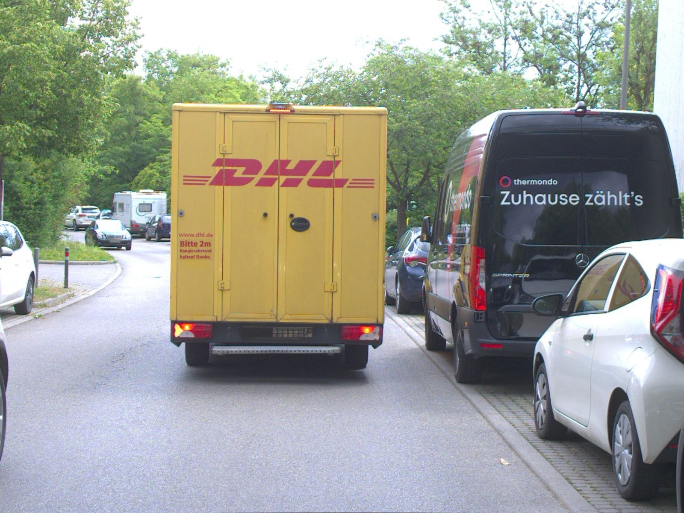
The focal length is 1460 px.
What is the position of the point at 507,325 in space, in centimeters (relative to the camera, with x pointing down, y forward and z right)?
(60, 1286, 145)

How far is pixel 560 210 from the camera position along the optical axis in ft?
42.0

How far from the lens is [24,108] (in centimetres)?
2505

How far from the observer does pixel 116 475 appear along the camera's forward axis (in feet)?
29.7

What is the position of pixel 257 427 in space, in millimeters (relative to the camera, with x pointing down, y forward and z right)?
(1314, 11304, -648)

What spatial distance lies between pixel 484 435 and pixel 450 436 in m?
0.26

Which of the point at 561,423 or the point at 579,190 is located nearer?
the point at 561,423

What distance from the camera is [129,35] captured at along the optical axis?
25617 mm

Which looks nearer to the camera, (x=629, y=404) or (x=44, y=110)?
(x=629, y=404)

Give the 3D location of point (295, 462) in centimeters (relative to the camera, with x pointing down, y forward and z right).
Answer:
(135, 963, -30)

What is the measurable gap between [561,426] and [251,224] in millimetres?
4575

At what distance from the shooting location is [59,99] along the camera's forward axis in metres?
25.1

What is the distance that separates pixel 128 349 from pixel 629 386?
10.6 m

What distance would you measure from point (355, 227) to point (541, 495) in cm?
559

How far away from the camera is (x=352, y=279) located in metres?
13.8

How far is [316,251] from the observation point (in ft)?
45.4

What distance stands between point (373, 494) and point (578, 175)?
16.8 ft

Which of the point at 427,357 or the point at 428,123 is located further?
the point at 428,123

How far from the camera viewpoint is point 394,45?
38.7 meters

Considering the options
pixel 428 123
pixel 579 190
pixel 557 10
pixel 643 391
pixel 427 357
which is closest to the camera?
pixel 643 391

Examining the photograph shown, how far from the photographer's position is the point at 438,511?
8.11m

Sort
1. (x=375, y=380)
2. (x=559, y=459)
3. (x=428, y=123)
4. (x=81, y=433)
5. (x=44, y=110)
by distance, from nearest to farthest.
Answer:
1. (x=559, y=459)
2. (x=81, y=433)
3. (x=375, y=380)
4. (x=44, y=110)
5. (x=428, y=123)

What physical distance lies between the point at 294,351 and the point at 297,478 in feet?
21.1
